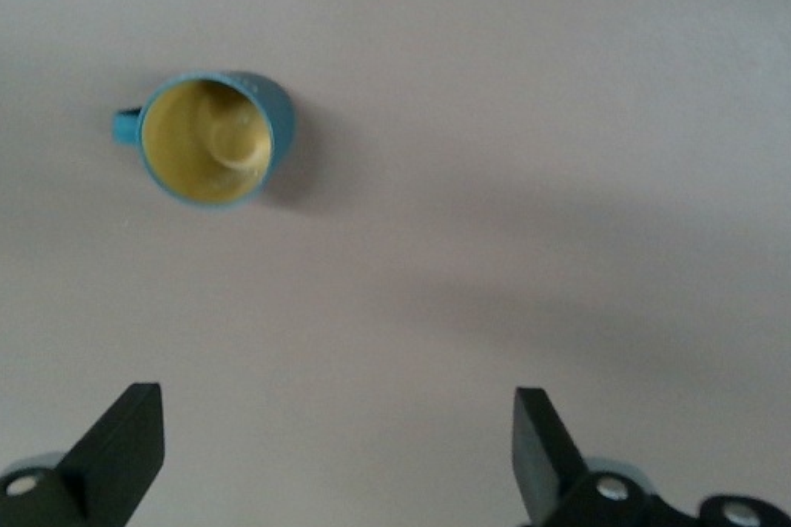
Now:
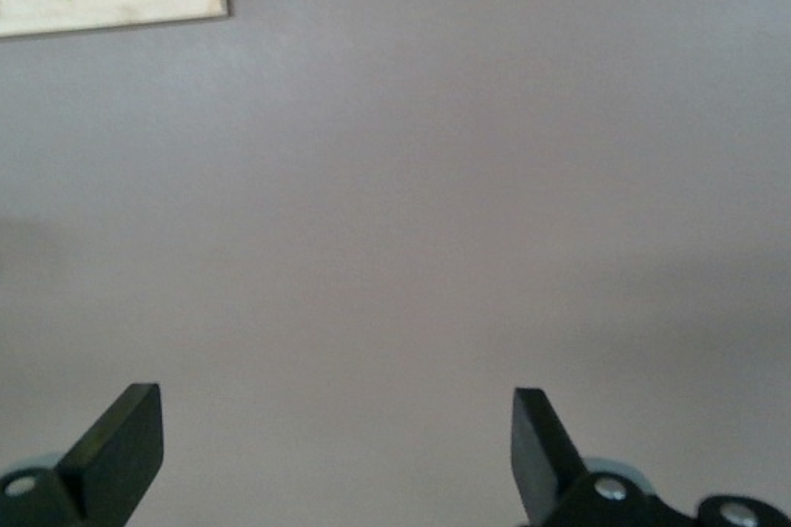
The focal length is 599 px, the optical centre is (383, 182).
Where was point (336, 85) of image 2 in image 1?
[155, 65]
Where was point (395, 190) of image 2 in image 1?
[195, 216]
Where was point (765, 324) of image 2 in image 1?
hidden
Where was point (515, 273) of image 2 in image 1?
[310, 350]
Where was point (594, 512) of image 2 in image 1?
on the gripper
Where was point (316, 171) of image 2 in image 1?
[103, 163]
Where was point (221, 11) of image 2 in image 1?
out of view
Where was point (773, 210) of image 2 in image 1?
[608, 367]
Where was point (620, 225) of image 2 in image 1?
[443, 335]
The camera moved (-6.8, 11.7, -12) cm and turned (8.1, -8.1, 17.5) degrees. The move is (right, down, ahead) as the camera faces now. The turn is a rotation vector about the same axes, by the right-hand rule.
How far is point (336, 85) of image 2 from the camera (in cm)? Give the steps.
In image 1: (155, 65)
Lens distortion: small
Corrected for the turn = (155, 65) rotated by (-8.1, 8.1, -17.5) degrees = (238, 210)
Parallax in y = 210 - 85 = 125 px
Pixels from centre = 210 - 182 = 28 px
Depth = (focal length * move down - pixels from centre * move ahead) / parallax = (599 * 11.7 - 28 * (-12)) / 125 = (7008.3 - (-336)) / 125 = 7344.3 / 125 = 58.8 cm
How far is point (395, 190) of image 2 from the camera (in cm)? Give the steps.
In image 1: (195, 216)
Lens distortion: small
Corrected for the turn = (195, 216) rotated by (-8.1, 8.1, -17.5) degrees = (312, 341)
Parallax in y = 341 - 190 = 151 px
Pixels from centre = 341 - 182 = 159 px
Depth = (focal length * move down - pixels from centre * move ahead) / parallax = (599 * 11.7 - 159 * (-12)) / 151 = (7008.3 - (-1908)) / 151 = 8916.3 / 151 = 59.0 cm
